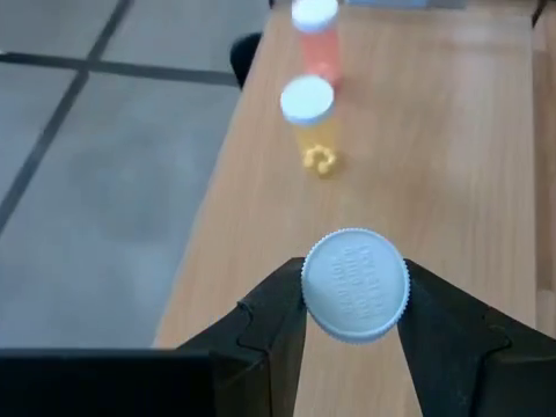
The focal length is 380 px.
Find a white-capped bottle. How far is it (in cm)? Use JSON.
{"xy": [353, 285], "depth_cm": 8.6}
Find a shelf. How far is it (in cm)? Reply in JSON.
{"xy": [436, 174], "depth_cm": 22.6}
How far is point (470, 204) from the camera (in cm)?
21.6
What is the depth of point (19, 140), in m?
1.553
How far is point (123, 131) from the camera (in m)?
1.506
